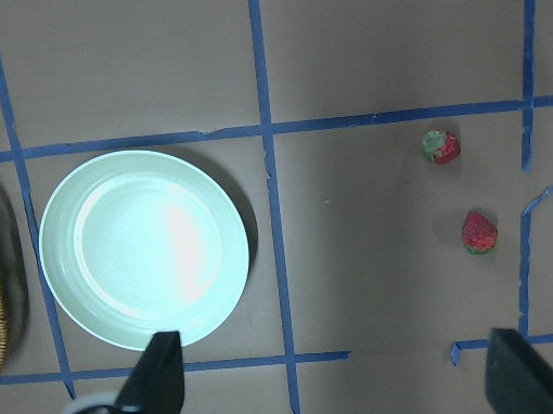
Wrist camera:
> If you stretched a string from pixel x=151, y=253 straight to pixel x=145, y=126, how long would it be? Roughly is fine.
approximately 12 cm
> What's the z-distance of the plate at x=144, y=248 from the camera? Roughly is fine.
approximately 50 cm
